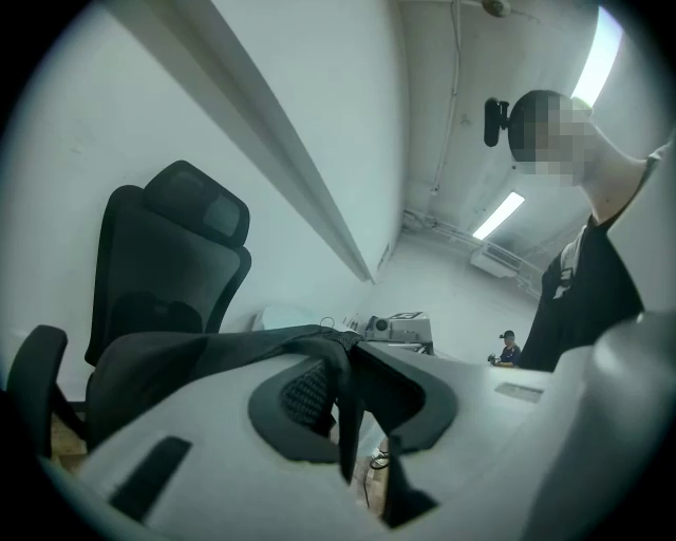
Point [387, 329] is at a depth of twenty-four centimetres.
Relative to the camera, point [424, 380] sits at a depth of six centimetres.
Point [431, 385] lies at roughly five centimetres from the camera.
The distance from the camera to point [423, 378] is six centimetres.
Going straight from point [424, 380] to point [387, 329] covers nineteen centimetres.
